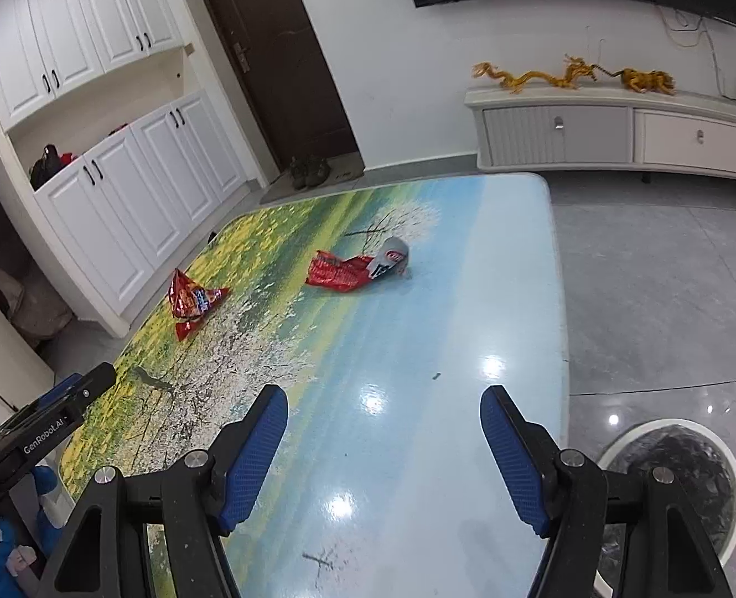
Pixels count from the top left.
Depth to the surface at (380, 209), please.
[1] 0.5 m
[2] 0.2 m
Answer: [1] 0.5 m
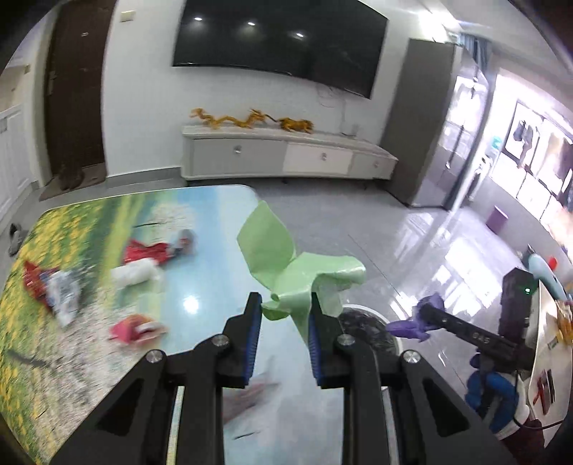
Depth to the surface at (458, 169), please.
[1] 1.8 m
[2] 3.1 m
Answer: [1] 1.8 m
